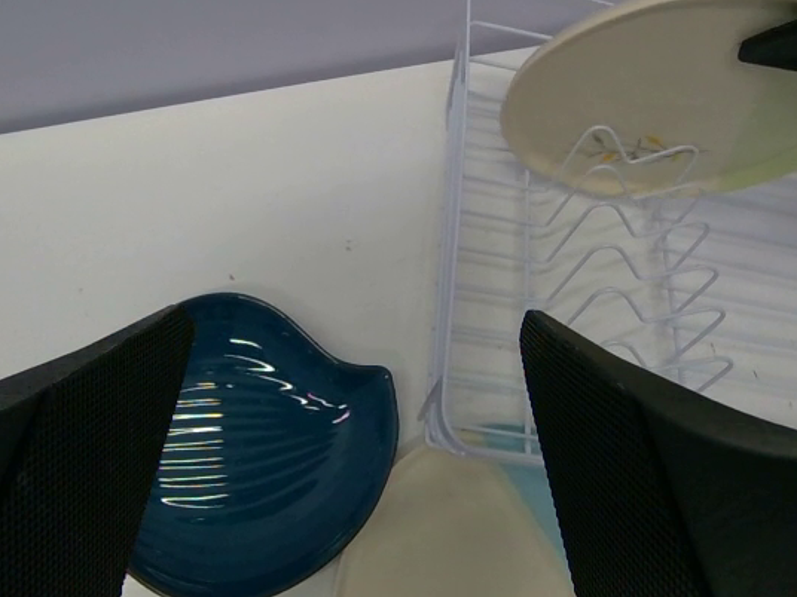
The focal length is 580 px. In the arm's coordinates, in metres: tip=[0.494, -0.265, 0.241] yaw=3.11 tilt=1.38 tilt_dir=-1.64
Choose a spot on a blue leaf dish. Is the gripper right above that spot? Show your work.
Blue leaf dish: at (259, 455)
Spot straight below the gripper: (301, 451)
Offset right in the image: about -0.023 m
Offset up in the image: about -0.003 m
Image right, in the arm's axes = (cos(yaw), sin(yaw)) = (cos(3.11), sin(3.11)) = (-1.000, 0.032)
Image up, in the arm's axes = (-sin(yaw), cos(yaw)) = (-0.032, -1.000)
Move = offset right * image right + offset up * image up = -0.023 * (-1.000, 0.032) + (-0.003) * (-0.032, -1.000) = (0.023, 0.002) m
Goal = tip + move = (0.494, -0.265) + (0.023, 0.002) = (0.517, -0.263) m
Length of the move = sqrt(0.023^2 + 0.002^2) = 0.023 m
Lined up (within 0.02 m)? 0.023 >= 0.02, so no
